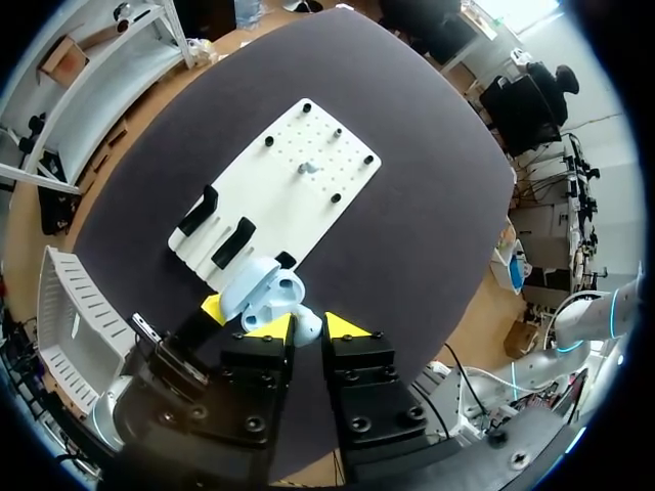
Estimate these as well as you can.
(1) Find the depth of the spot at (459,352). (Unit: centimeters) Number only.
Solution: 127.2
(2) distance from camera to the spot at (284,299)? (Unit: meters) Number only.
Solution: 0.134
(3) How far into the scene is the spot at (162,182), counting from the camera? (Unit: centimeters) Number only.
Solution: 25.2
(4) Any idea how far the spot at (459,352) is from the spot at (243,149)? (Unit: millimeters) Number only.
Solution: 1909
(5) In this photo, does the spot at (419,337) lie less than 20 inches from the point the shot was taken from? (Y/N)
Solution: Y
